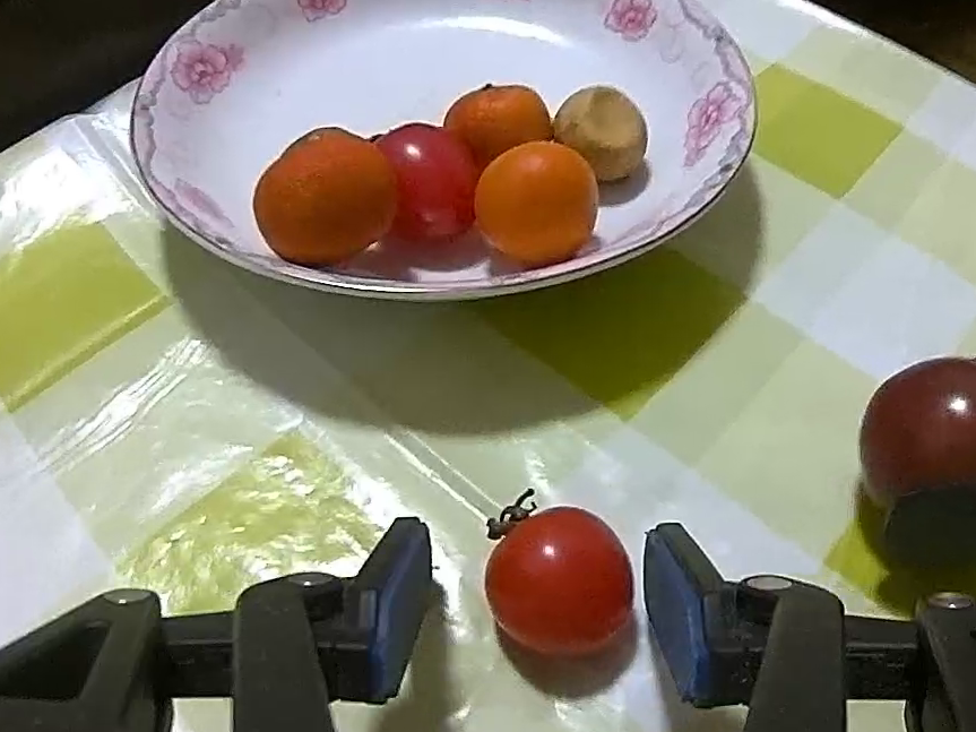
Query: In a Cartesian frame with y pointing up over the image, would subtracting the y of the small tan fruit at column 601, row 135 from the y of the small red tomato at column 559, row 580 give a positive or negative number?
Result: negative
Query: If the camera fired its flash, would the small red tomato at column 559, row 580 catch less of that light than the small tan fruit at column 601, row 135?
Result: no
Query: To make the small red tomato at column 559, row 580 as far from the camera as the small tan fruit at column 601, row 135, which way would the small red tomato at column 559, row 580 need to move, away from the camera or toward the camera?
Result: away from the camera
